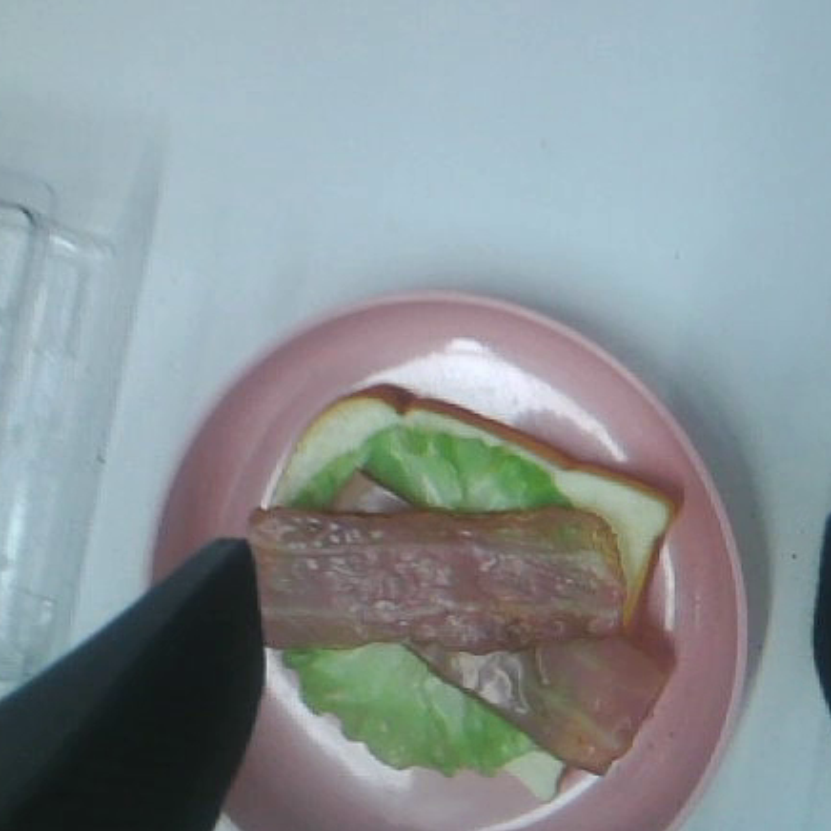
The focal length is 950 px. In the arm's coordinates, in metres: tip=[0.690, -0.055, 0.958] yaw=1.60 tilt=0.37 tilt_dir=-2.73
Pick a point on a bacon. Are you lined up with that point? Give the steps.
Bacon: at (502, 580)
Spot straight below the gripper: (592, 424)
Gap right in the picture ≈ -0.027 m
Gap up in the picture ≈ -0.049 m
Picture right, in the arm's axes = (cos(yaw), sin(yaw)) = (cos(1.60), sin(1.60)) = (-0.029, 1.000)
Picture up, in the arm's axes = (-sin(yaw), cos(yaw)) = (-1.000, -0.029)
Move = gap right × picture right + gap up × picture up = -0.027 × (-0.029, 1.000) + (-0.049) × (-1.000, -0.029) = (0.050, -0.026) m
New position = tip + move = (0.690, -0.055) + (0.050, -0.026) = (0.740, -0.081) m
Length of the move = √(0.050² + (-0.026)²) = 0.056 m
Lined up (within 0.02 m)? 0.056 ≥ 0.02, so no
